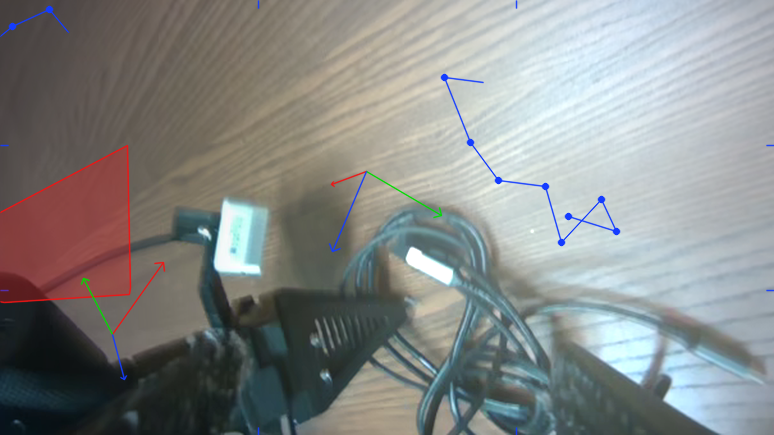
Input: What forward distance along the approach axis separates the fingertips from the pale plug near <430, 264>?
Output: 13.4 centimetres
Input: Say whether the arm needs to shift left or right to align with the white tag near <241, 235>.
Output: left
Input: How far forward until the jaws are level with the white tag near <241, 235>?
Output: 11.7 centimetres
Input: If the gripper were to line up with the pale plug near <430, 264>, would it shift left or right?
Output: right
